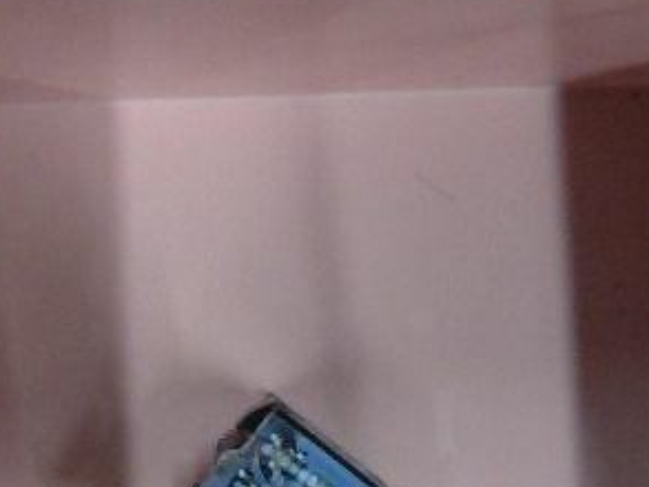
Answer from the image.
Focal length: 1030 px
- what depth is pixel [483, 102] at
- 22.5 cm
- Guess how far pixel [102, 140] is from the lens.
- 21.9 cm
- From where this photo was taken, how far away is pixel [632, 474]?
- 22.7 cm
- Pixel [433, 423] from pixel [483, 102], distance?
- 7.1 cm
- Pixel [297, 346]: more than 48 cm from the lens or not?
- No
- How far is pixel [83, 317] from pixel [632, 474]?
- 12.5 cm
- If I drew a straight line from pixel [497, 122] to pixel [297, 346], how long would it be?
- 6.5 cm
